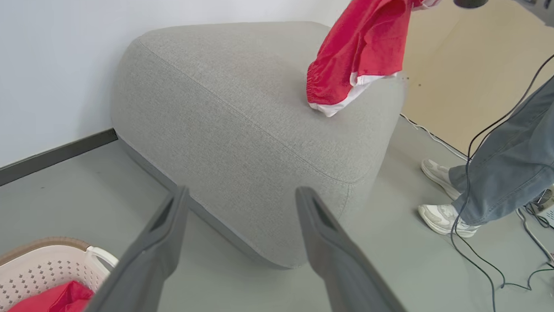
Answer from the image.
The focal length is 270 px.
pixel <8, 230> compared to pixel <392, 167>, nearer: pixel <8, 230>
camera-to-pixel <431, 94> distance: 1673 millimetres
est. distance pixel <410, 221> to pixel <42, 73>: 1136 millimetres
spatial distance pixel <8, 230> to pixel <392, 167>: 1306 millimetres
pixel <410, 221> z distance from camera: 1019 millimetres
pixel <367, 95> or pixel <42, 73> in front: pixel <42, 73>
